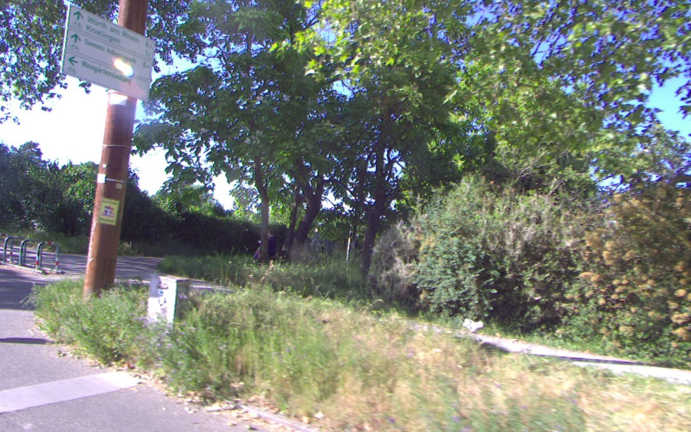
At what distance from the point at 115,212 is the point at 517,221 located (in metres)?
6.54

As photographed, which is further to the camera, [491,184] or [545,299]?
[491,184]

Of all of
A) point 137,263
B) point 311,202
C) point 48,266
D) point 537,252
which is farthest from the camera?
point 311,202

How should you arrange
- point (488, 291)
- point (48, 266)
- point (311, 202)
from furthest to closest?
point (311, 202) → point (48, 266) → point (488, 291)

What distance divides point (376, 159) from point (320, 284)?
403 cm

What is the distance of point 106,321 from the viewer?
5.25 m

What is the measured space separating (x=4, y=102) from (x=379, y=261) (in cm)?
1731

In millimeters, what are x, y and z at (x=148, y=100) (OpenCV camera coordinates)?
(-2456, -1370, 6556)

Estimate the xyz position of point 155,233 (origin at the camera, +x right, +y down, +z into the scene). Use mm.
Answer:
(-7665, 728, 20689)

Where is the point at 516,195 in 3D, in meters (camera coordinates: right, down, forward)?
(3.51, -0.39, 10.27)

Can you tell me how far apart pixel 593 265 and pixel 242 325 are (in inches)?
261

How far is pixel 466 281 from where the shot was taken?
29.7ft

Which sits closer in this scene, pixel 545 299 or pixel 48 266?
pixel 545 299

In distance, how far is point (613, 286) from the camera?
8.36 metres

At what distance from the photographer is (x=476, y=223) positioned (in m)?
9.36

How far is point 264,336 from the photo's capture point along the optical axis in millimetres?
5579

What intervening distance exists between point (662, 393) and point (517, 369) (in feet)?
5.55

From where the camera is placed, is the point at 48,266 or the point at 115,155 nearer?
the point at 115,155

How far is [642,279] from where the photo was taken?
26.4ft

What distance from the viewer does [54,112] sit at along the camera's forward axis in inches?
697

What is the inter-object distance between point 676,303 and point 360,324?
553 cm

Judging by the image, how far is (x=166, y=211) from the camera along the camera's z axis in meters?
21.8

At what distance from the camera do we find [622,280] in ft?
26.9
